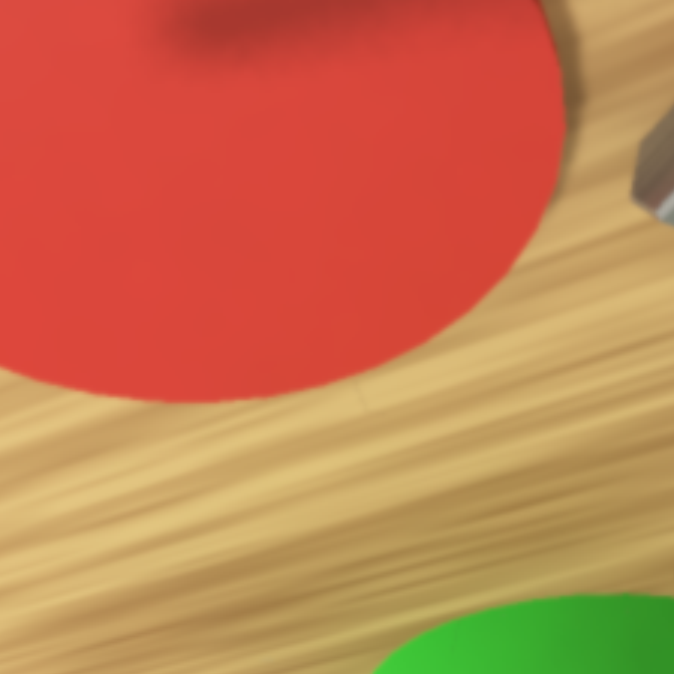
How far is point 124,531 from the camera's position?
0.222 meters

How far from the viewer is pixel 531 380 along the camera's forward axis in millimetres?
193

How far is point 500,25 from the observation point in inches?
5.64

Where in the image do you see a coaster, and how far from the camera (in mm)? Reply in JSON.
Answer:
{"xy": [160, 85], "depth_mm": 149}

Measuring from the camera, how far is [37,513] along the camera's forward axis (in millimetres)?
219

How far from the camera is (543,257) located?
0.574 feet
